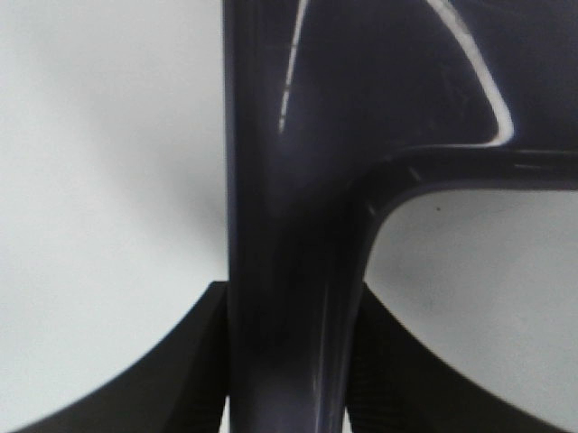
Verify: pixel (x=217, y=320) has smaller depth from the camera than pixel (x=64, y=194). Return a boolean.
true

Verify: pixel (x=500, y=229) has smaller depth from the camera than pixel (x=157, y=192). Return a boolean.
true

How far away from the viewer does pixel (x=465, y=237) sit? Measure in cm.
14.4

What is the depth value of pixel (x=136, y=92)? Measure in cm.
15.7

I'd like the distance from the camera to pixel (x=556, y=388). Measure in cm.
14.8

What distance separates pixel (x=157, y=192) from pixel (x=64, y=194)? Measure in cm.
3.8

